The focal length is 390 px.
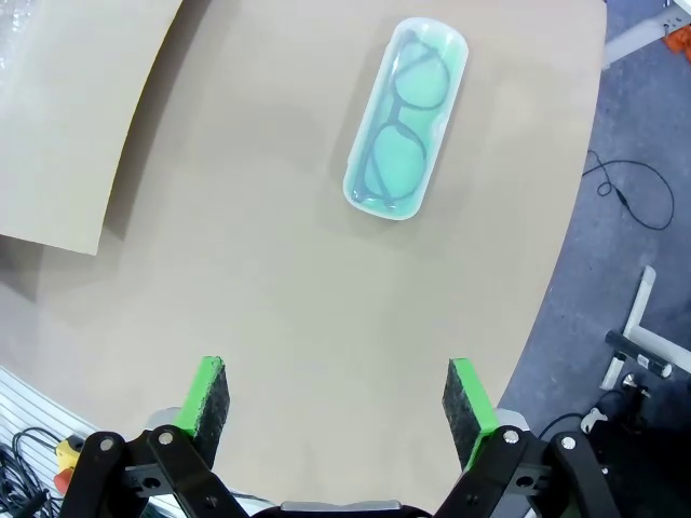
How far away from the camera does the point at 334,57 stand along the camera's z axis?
28.7 cm

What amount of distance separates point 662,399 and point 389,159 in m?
1.663

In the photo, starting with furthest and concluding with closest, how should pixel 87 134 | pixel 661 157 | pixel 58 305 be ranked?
pixel 661 157
pixel 58 305
pixel 87 134

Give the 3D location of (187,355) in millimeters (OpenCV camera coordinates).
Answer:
(-144, 81, 328)

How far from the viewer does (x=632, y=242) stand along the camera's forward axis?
109.2cm

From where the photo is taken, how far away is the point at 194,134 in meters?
0.299

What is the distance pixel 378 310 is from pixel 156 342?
0.206 meters

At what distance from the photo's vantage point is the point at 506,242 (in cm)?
30.5

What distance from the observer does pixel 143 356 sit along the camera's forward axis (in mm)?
330

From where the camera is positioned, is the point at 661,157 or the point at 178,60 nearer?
the point at 178,60

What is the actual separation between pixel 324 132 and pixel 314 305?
0.140 metres

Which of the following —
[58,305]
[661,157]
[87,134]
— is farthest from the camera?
[661,157]

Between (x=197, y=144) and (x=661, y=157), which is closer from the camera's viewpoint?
(x=197, y=144)

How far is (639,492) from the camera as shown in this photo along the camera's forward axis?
0.793 m

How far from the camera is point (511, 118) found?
290 millimetres

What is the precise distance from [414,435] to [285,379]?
12.9 centimetres

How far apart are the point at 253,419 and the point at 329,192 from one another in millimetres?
215

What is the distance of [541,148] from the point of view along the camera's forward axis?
29.2cm

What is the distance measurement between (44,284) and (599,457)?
1.495m

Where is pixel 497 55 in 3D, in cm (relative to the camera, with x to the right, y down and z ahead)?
(12.9, -17.9, 28.1)

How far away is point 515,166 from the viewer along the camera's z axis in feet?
0.970

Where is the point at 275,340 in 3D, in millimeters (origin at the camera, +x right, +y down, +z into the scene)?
(-59, 63, 323)
